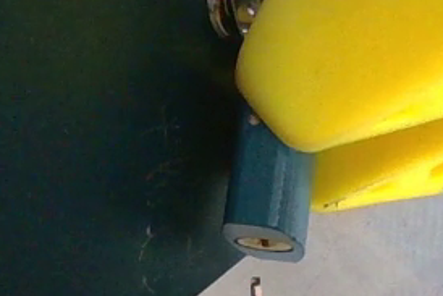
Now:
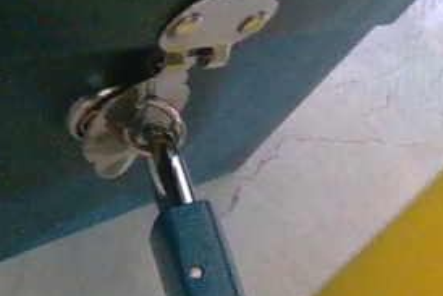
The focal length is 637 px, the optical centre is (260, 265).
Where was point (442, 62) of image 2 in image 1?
hidden
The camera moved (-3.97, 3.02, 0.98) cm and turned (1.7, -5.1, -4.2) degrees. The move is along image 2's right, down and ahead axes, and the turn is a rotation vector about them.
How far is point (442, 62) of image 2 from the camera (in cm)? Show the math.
In image 1: hidden, so can't triangulate
Estimated depth ≈ 37.2 cm
